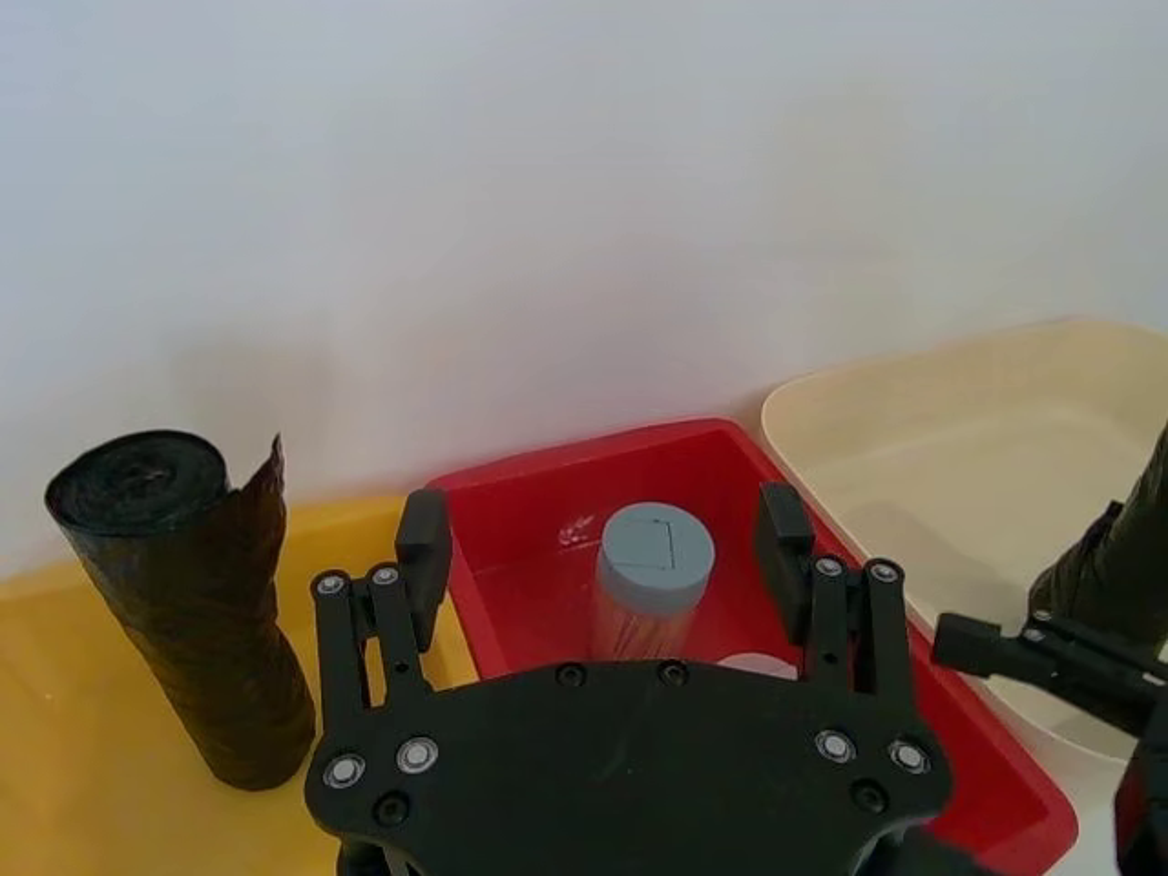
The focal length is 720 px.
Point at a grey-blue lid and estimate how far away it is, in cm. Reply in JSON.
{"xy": [654, 561], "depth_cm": 31.0}
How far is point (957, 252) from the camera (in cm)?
42.3
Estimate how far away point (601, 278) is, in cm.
33.7
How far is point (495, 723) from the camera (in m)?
0.102
